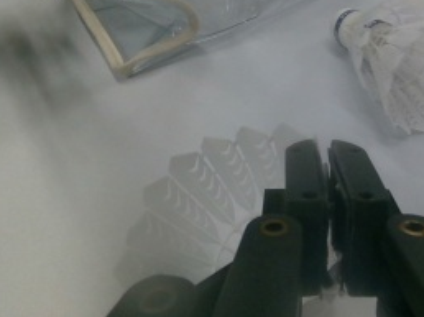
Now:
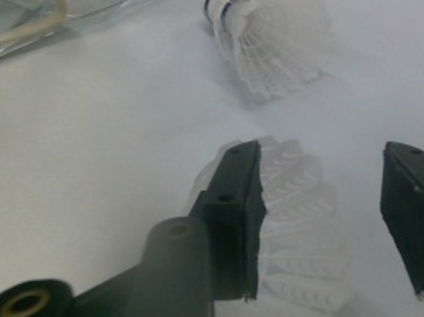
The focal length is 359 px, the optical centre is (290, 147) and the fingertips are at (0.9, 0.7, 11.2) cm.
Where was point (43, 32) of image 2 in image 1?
[175, 49]
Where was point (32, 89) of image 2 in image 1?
[165, 106]
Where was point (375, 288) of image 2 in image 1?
out of view
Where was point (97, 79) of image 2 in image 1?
[225, 99]
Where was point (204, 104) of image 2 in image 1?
[337, 134]
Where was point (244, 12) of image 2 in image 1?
[385, 37]
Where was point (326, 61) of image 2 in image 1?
out of view
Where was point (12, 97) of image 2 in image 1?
[148, 114]
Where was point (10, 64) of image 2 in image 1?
[146, 80]
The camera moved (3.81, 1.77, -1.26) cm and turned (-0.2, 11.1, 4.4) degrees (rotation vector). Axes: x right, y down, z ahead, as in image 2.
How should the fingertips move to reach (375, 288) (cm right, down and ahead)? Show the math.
Same point in image 1: out of view, so can't triangulate
Estimated depth ≈ 14.8 cm
Right of the camera = (x - centre x) · depth / focal length = (375 - 290) · 14.8 / 359 = 3.5 cm
Down from the camera = (y - centre y) · depth / focal length = (288 - 147) · 14.8 / 359 = 5.8 cm
Offset = (right, down, depth) - fingertips = (3.5, 5.8, 14.8) - (0.9, 0.7, 11.2) = (2.6, 5.1, 3.6) cm
Is that point where the fingertips would close? no
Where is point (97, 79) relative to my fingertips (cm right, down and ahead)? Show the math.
Same point in image 1: (225, 99)
Lens distortion: small
With the camera's turn undone = (225, 99) rotated by (0.2, -11.1, -4.4) degrees = (146, 103)
Disparity in x = 146 - 97 = 49 px
Pixels from centre = 146 - 290 = -144 px
Depth = (focal length · move right - pixels from centre · move ahead) / disparity = (359 · 3.81 - (-144) · (-1.26)) / 49 = (1367.79 - 181.44) / 49 = 1186.35 / 49 = 24.2 cm
Right of the camera = (x - centre x) · depth / focal length = (97 - 290) · 24.2 / 359 = -13.0 cm
Down from the camera = (y - centre y) · depth / focal length = (79 - 147) · 24.2 / 359 = -4.6 cm
Offset = (right, down, depth) - fingertips = (-13.0, -4.6, 24.2) - (0.9, 0.7, 11.2) = (-13.9, -5.3, 13.0) cm
Is that point where the fingertips would close? no
